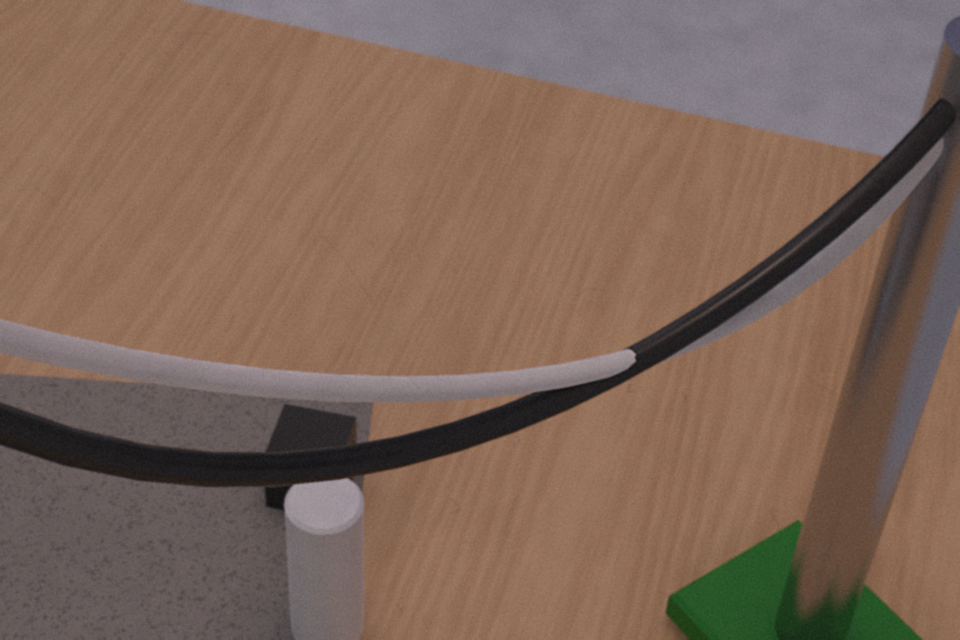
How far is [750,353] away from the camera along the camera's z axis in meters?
0.739

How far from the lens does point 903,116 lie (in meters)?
1.945

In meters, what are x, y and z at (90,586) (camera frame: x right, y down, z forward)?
(-0.146, 0.100, 0.634)

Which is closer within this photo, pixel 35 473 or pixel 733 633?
pixel 733 633

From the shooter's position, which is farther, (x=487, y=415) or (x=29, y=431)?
(x=487, y=415)

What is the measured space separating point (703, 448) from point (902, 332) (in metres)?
0.213

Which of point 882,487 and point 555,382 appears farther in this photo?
point 882,487

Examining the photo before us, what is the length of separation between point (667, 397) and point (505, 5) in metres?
1.413

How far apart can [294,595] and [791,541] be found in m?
0.191

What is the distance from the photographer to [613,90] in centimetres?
195.5

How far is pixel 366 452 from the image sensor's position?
0.377m

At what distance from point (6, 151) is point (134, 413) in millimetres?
188

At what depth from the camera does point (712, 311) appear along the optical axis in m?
0.431

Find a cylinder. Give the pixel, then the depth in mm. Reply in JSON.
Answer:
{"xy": [325, 560], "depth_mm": 576}

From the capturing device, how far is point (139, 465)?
0.330 meters

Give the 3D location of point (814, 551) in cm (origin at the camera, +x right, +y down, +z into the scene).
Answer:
(11.3, 7.8, 57.2)

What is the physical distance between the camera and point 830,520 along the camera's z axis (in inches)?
21.95

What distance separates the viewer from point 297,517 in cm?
56.9
